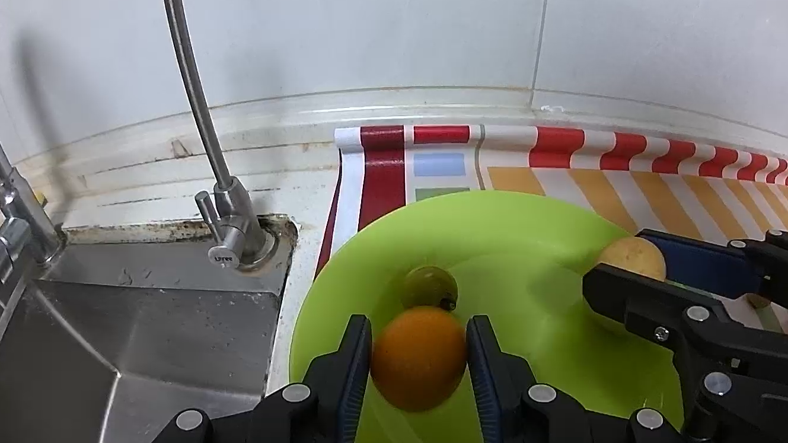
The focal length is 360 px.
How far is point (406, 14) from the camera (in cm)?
22.3
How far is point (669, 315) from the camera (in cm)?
8.7
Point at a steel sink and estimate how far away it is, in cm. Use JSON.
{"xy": [127, 352], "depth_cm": 18.5}
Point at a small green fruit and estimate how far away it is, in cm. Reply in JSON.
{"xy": [429, 285], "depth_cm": 16.8}
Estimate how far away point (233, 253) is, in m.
0.20
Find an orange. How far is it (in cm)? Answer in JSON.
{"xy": [420, 358], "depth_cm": 10.0}
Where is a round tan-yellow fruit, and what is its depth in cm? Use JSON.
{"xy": [634, 257], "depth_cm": 13.2}
